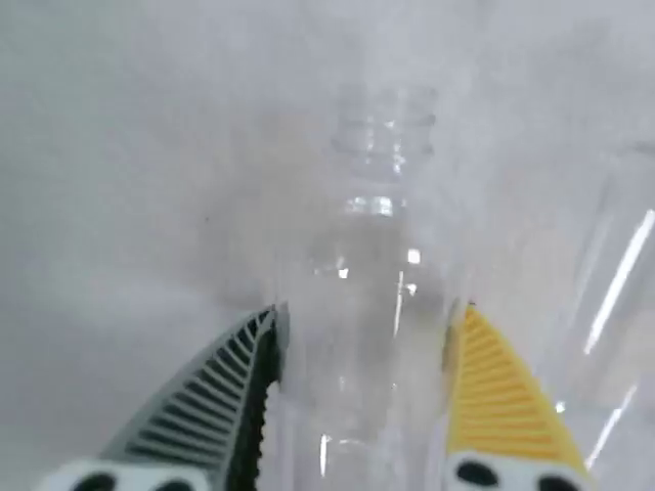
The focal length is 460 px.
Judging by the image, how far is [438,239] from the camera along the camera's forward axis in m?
0.12

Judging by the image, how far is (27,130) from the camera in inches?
4.37

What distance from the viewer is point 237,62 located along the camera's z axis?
0.10 meters

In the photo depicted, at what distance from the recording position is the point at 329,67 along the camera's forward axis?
0.348 feet

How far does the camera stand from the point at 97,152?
11.3 centimetres

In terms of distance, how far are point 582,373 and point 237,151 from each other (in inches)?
4.57

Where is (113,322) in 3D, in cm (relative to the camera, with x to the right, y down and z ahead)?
(-6.0, 2.1, 13.0)

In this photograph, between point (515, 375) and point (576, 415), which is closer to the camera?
point (515, 375)

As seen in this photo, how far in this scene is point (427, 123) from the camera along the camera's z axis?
0.364 ft

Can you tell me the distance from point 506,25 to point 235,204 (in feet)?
0.25

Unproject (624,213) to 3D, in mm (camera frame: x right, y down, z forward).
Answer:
(75, -9, 118)

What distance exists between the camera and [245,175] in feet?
0.38

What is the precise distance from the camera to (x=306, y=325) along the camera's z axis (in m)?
0.13

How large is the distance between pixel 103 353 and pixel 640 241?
0.490 ft

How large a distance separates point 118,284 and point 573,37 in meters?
0.13

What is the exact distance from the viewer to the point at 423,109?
0.11 meters

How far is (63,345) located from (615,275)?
0.505 ft

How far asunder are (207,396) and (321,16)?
0.08m

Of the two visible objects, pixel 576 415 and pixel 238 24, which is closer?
pixel 238 24

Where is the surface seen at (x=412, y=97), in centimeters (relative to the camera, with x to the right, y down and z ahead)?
(2.0, -3.5, 10.9)
